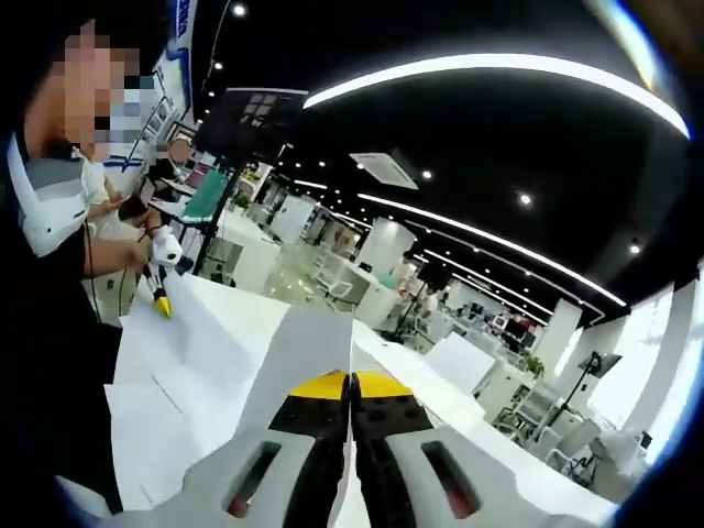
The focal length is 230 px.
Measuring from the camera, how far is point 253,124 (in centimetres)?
81.3

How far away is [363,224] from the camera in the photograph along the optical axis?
5563 mm

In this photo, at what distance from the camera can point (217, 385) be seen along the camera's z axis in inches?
14.74

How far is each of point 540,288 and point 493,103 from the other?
4.957m

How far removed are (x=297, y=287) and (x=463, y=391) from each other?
3884 mm

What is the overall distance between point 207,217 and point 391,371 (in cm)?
111.1

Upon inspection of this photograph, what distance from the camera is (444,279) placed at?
157.95 inches

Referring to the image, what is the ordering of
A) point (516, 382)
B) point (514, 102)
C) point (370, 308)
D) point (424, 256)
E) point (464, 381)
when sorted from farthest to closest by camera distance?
point (424, 256)
point (370, 308)
point (516, 382)
point (514, 102)
point (464, 381)

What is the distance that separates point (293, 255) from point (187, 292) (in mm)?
4882

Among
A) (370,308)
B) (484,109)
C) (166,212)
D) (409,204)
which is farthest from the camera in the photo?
(409,204)

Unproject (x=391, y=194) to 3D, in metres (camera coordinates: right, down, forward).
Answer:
(0.906, -1.644, 4.946)

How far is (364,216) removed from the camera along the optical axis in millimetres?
5555

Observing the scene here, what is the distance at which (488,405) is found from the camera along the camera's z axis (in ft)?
7.215

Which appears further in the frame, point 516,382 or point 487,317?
point 487,317

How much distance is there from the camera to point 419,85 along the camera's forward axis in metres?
1.760

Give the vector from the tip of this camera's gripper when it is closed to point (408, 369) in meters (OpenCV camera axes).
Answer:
(0.159, 0.241, 0.490)

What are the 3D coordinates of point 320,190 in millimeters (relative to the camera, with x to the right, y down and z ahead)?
(-748, -1929, 5564)

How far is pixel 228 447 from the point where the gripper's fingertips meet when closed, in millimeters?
95

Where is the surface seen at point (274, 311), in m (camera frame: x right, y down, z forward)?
(-0.304, 0.177, 0.882)

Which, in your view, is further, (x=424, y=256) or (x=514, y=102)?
(x=424, y=256)

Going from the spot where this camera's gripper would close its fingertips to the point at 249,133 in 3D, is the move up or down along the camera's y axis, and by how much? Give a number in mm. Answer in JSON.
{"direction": "up", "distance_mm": 642}

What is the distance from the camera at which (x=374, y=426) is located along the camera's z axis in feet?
0.203

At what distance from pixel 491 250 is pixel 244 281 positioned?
4.890 m

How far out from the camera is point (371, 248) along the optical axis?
5408 millimetres

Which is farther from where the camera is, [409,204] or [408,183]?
[409,204]

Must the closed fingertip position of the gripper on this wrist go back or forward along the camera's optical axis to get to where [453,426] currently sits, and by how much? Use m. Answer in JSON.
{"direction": "forward", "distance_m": 0.255}

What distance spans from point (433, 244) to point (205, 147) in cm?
531.2
